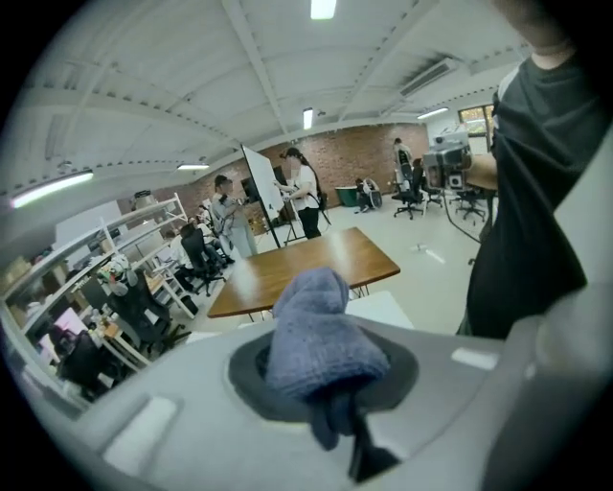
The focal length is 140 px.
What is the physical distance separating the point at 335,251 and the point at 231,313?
663 millimetres

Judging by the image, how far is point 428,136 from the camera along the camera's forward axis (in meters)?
3.50

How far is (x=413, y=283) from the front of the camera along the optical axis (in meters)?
1.26

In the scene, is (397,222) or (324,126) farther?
(324,126)

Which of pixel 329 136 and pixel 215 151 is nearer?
pixel 215 151

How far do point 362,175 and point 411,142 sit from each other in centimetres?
224.6

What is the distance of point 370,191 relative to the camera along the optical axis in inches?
125.20

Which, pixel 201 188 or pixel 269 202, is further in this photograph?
pixel 201 188

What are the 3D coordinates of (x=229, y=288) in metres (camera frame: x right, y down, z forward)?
(-0.515, 0.269, 0.811)

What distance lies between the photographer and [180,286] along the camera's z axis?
192.4 centimetres

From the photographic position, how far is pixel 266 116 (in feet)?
8.32

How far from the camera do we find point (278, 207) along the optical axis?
1888 mm

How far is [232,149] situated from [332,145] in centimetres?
300.3

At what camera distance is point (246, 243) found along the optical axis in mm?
2154

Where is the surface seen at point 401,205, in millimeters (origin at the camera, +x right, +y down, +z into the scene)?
(2177, -958, 3108)

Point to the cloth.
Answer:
(315, 330)

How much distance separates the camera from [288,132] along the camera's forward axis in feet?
11.97

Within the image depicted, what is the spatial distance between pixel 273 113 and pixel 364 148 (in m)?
2.83
